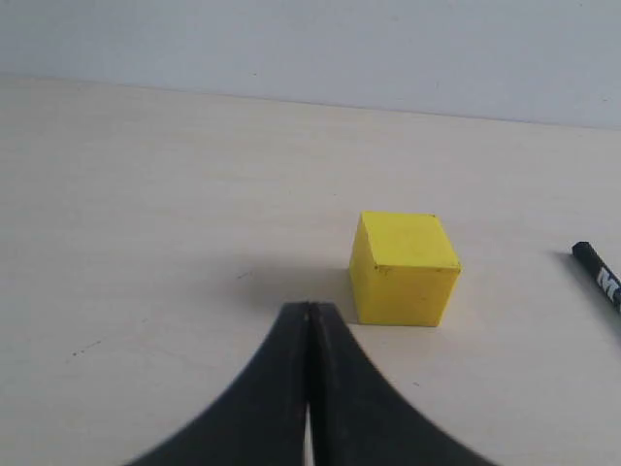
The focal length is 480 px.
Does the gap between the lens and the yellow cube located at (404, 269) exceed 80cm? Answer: no
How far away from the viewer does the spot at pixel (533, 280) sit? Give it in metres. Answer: 0.411m
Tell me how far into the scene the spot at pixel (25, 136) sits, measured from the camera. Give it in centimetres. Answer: 51.9cm
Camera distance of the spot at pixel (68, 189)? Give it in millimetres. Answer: 447mm
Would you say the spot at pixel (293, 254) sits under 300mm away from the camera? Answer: no
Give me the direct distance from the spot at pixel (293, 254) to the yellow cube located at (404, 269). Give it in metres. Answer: 0.115m
